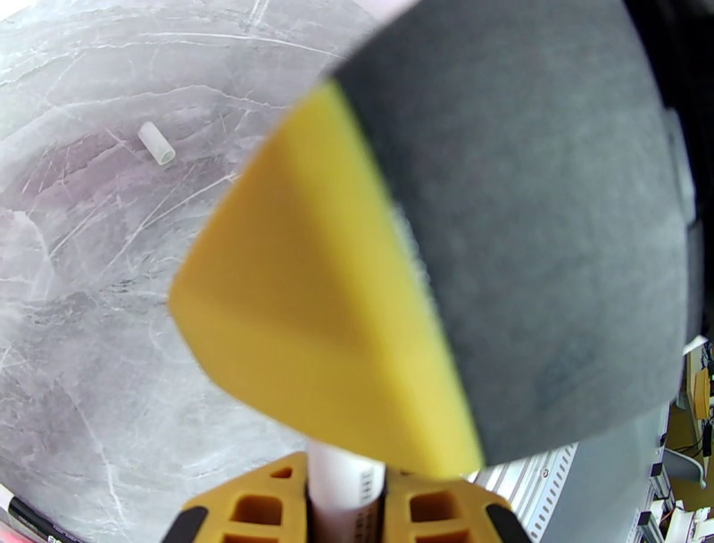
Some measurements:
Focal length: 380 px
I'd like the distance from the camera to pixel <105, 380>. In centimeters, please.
approx. 18.1 centimeters
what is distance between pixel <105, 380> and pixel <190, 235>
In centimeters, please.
approx. 11.3 centimeters
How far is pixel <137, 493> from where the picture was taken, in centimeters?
approx. 16.6 centimeters
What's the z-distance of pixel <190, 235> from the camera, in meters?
approx. 0.238 meters
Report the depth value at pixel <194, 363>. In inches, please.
approx. 8.4 inches
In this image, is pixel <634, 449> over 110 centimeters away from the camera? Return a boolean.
false
